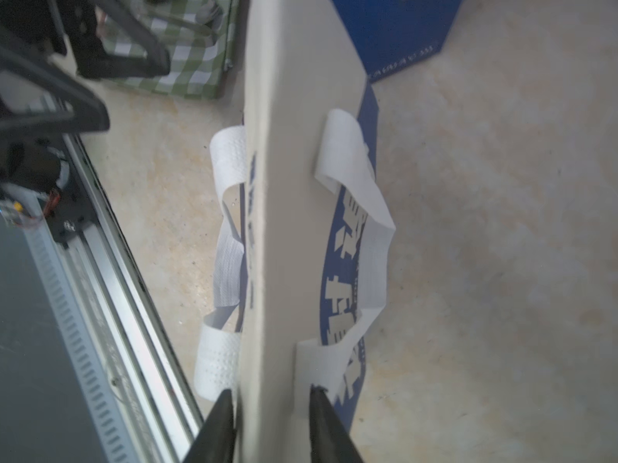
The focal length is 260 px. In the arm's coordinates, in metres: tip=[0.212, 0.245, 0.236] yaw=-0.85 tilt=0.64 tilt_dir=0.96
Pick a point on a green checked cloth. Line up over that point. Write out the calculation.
Green checked cloth: at (199, 55)
Where the gripper would land: (275, 394)
Offset right in the picture ≈ -0.147 m
Offset up in the picture ≈ 0.341 m
Picture right, in the arm's axes = (cos(yaw), sin(yaw)) = (cos(-0.85), sin(-0.85)) = (0.660, -0.751)
Picture up, in the arm's axes = (-sin(yaw), cos(yaw)) = (0.751, 0.660)
Move = offset right · picture right + offset up · picture up = -0.147 · (0.660, -0.751) + 0.341 · (0.751, 0.660) = (0.159, 0.335) m
Goal = tip + move = (0.212, 0.245) + (0.159, 0.335) = (0.371, 0.580) m
Length of the move = √(0.159² + 0.335²) = 0.371 m
Lined up to begin with (within 0.02 m)? 0.371 ≥ 0.02, so no
